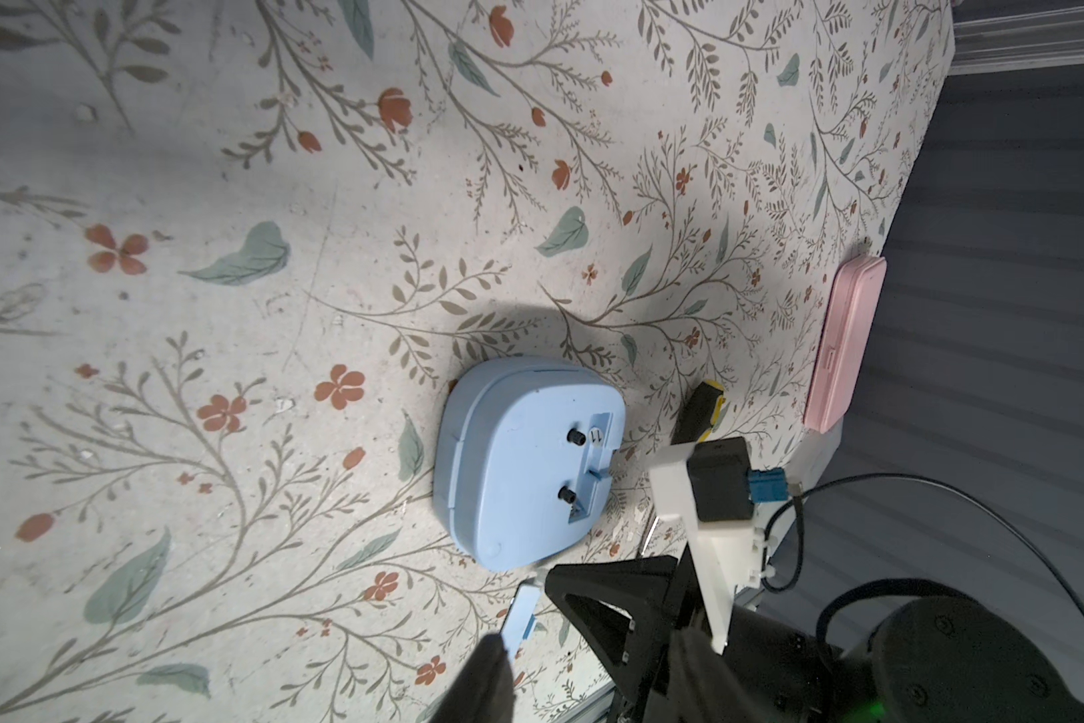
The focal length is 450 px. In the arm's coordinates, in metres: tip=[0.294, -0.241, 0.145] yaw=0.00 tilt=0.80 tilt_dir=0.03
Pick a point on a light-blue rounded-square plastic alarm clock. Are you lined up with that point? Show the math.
Light-blue rounded-square plastic alarm clock: pixel (531, 427)
Where the gripper would land if lowered vertically: (350, 435)
Error right in the image ≈ 0.058 m
Error up in the image ≈ -0.004 m
Image right, in the arm's axes = (cos(yaw), sin(yaw)) = (cos(0.00), sin(0.00)) = (1.000, 0.000)
Image up, in the arm's axes = (-sin(yaw), cos(yaw)) = (0.000, 1.000)
Move = error right × image right + error up × image up = 0.058 × (1.000, 0.000) + (-0.004) × (0.000, 1.000) = (0.058, -0.004) m
Goal = tip + move = (0.294, -0.241) + (0.058, -0.004) = (0.352, -0.245) m
Length of the move = √(0.058² + (-0.004)²) = 0.058 m
Lined up (within 0.02 m)? 0.058 ≥ 0.02, so no
